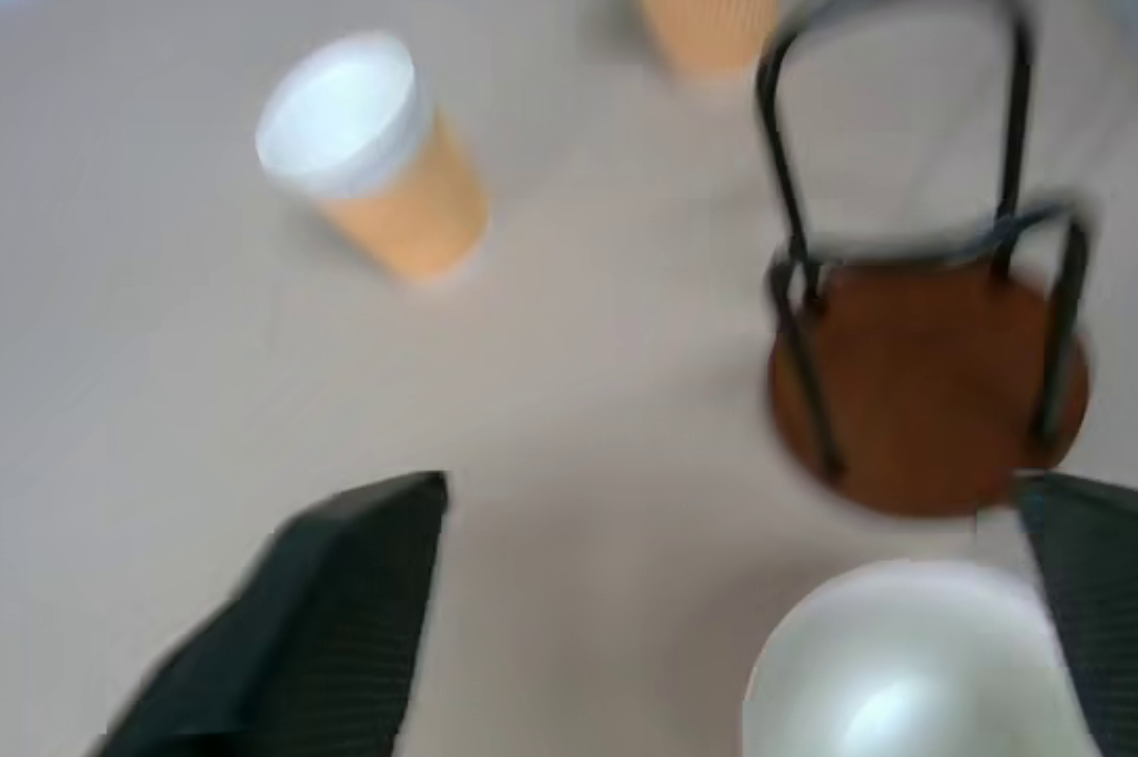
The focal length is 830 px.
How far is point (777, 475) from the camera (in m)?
0.28
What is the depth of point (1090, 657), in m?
0.09
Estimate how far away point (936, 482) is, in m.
0.26
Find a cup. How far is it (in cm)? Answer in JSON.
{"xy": [383, 191], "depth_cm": 32.6}
